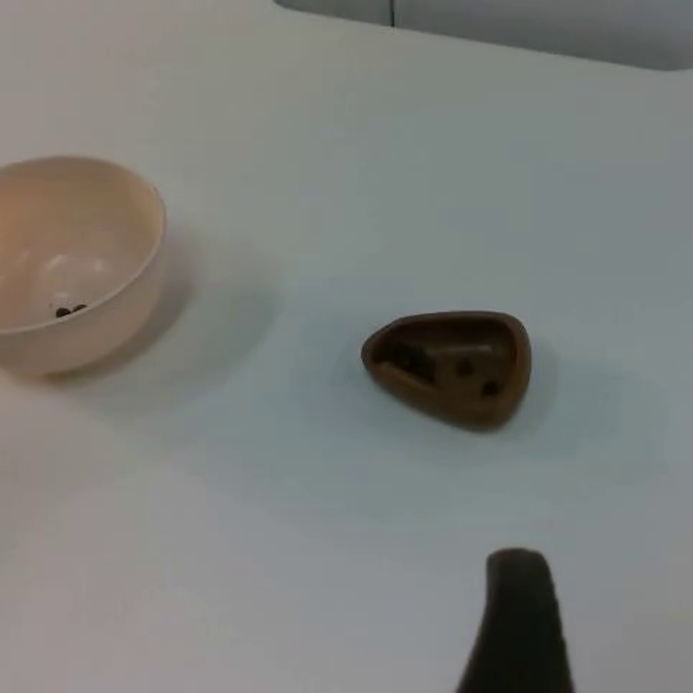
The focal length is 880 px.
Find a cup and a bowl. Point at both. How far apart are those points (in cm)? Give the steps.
Cup: pixel (448, 365), depth ≈ 48.7 cm
Bowl: pixel (52, 262), depth ≈ 55.7 cm
Gap in the image plane ≈ 25.4 cm
Depth gap = 55.7 - 48.7 = 7.0 cm
Straight-line distance = √(gap in the image plane² + depth gap²) = √(25.4² + 7.0²) = 26.3 cm
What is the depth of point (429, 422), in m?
0.481
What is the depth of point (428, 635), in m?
0.402
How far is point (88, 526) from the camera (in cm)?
44.6
